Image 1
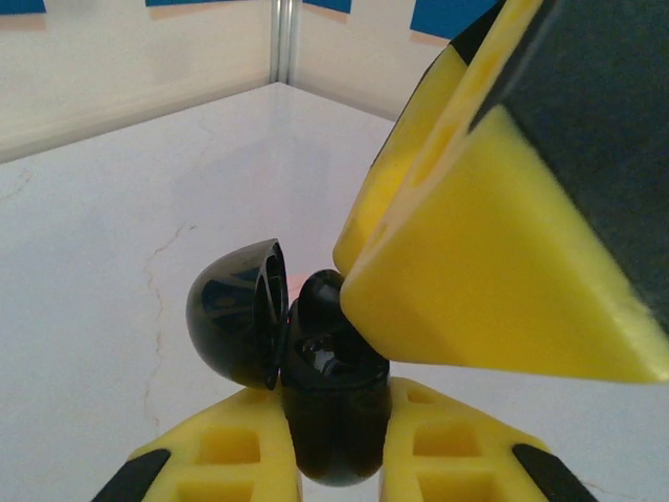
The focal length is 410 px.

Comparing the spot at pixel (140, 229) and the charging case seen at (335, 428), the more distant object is the spot at pixel (140, 229).
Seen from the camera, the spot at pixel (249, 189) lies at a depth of 45.2 cm.
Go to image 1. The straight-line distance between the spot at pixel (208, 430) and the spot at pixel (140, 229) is 34.9 cm.
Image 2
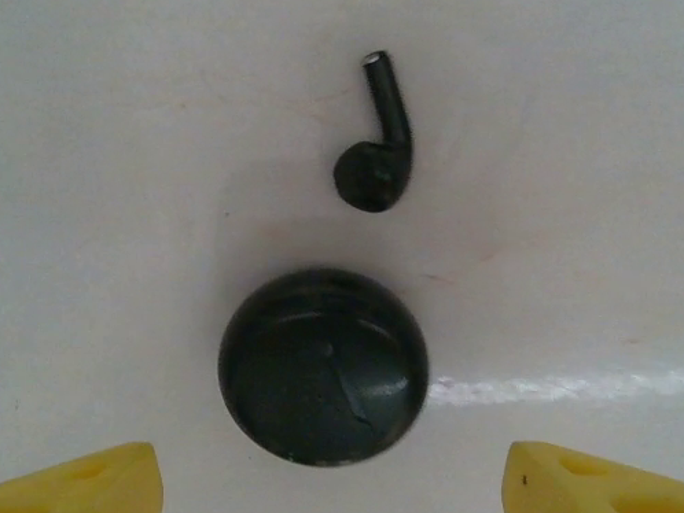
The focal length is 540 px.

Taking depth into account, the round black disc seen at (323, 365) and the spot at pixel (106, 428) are 7.5 cm apart.
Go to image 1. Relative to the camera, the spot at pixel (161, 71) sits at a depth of 58.3 cm.
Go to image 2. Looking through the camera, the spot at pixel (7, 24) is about 11.6 cm away.
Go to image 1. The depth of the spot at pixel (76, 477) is 21.2 cm.
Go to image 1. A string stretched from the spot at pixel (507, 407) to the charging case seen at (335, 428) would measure 25.3 cm.
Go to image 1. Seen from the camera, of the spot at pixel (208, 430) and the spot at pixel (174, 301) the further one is the spot at pixel (174, 301).
